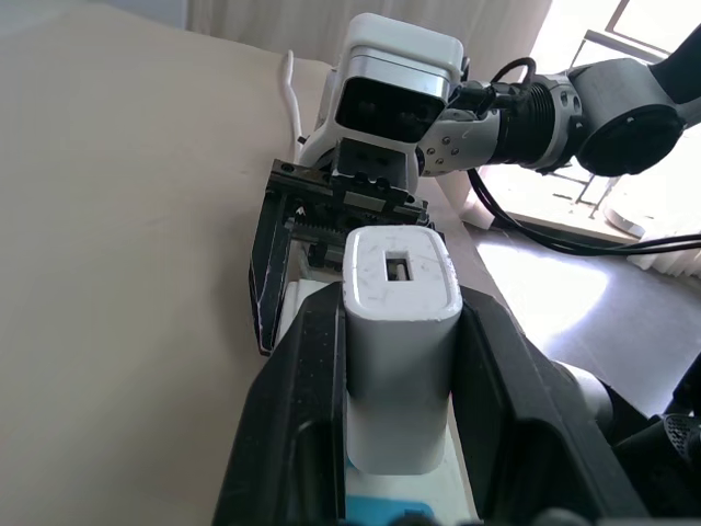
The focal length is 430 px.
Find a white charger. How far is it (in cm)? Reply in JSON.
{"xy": [399, 330], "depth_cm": 7.8}
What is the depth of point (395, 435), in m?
0.093
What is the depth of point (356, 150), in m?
0.198
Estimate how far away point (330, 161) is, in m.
0.208
